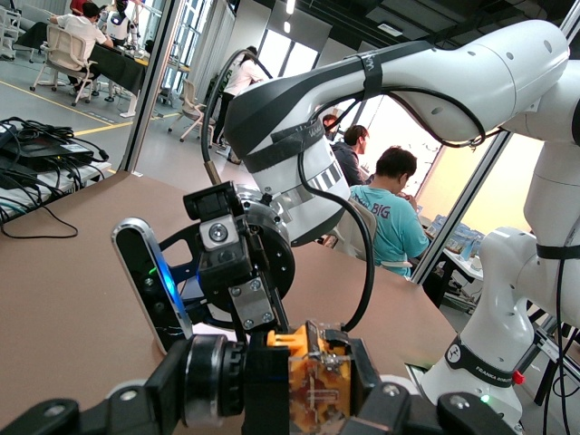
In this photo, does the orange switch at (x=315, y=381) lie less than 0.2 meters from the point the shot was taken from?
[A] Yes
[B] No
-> [A]
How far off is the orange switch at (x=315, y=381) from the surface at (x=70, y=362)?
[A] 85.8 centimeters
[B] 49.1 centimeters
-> [B]
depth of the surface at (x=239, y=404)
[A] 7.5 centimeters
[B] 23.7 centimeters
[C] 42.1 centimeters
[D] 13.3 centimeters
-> [D]
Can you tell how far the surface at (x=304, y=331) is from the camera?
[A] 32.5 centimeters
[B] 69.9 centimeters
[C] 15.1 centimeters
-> [C]
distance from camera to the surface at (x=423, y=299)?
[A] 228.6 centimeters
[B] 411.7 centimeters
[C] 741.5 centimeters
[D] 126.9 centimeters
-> [D]
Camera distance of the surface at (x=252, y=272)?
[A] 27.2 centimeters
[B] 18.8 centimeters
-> [A]
